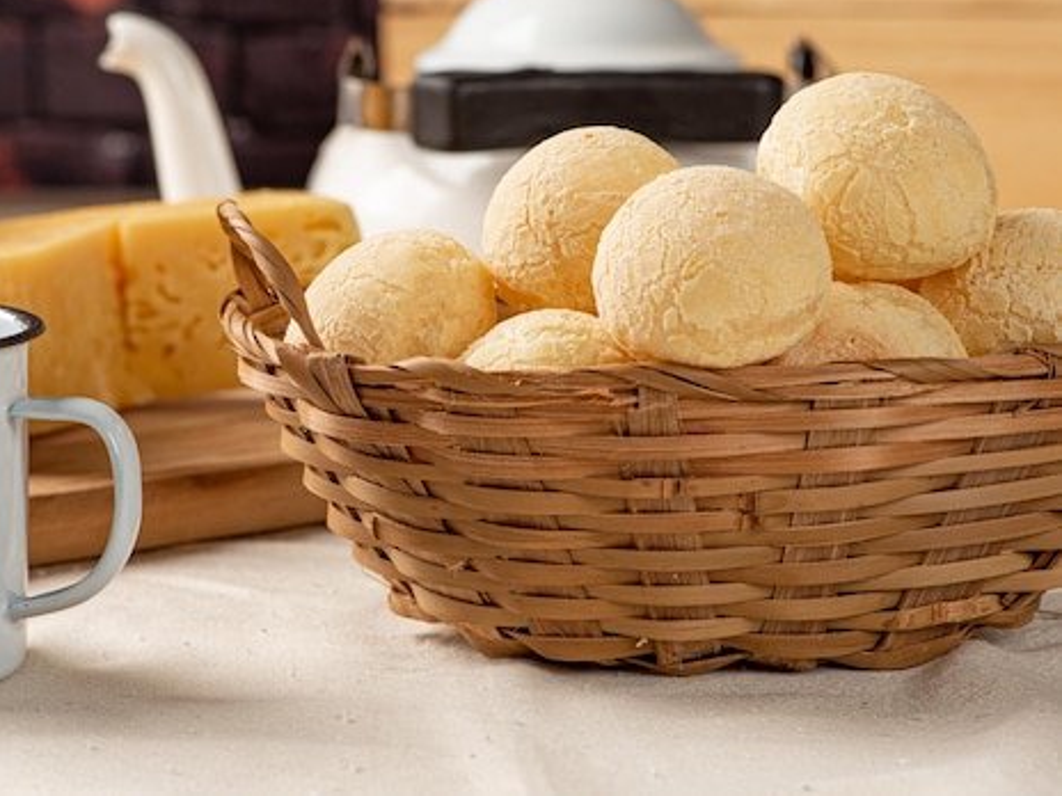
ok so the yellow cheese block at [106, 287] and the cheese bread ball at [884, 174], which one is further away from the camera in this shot the yellow cheese block
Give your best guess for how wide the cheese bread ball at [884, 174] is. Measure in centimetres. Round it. 5 cm
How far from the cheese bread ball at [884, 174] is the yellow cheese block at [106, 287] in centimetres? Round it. 31 cm
